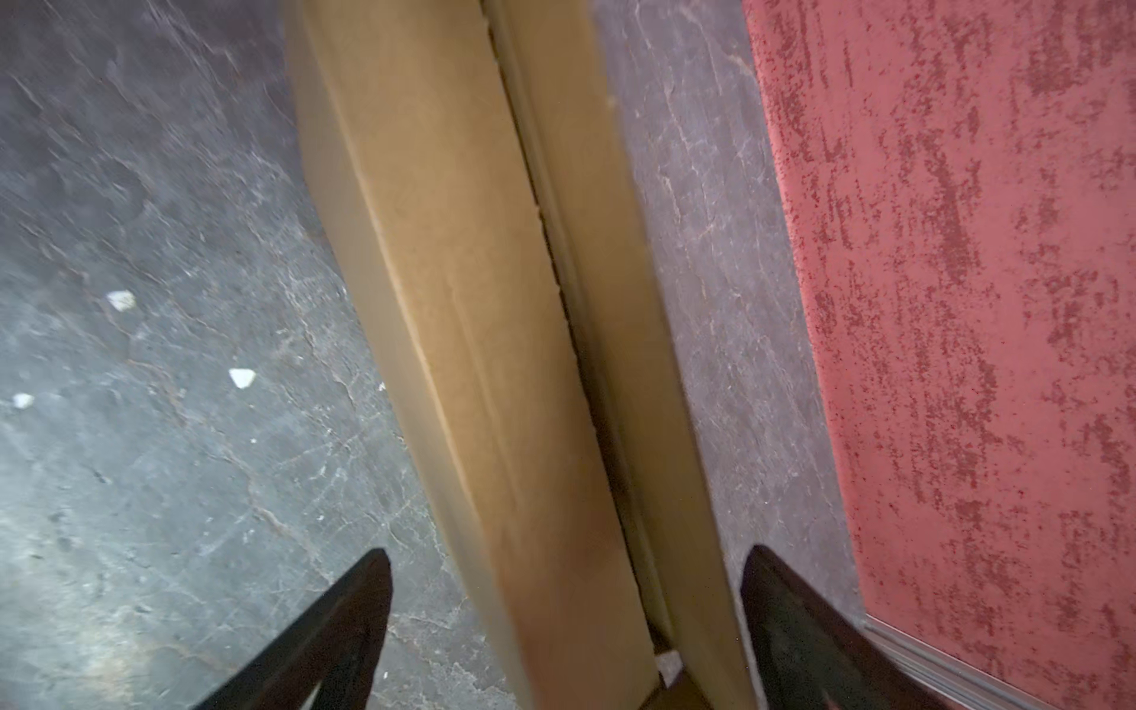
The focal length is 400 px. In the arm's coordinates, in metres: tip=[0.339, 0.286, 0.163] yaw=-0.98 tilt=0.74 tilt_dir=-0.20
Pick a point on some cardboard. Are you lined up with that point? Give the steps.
Cardboard: at (416, 176)
Where the gripper would land if lowered straight down: (542, 560)
Offset right in the picture ≈ -0.032 m
Offset up in the picture ≈ 0.082 m
Picture right, in the arm's axes = (cos(yaw), sin(yaw)) = (cos(-0.98), sin(-0.98)) = (0.557, -0.830)
Picture up, in the arm's axes = (-sin(yaw), cos(yaw)) = (0.830, 0.557)
Move = offset right × picture right + offset up × picture up = -0.032 × (0.557, -0.830) + 0.082 × (0.830, 0.557) = (0.050, 0.072) m
New position = tip + move = (0.339, 0.286) + (0.050, 0.072) = (0.389, 0.358) m
Length of the move = √(0.050² + 0.072²) = 0.088 m
Lined up (within 0.02 m)? 0.088 ≥ 0.02, so no
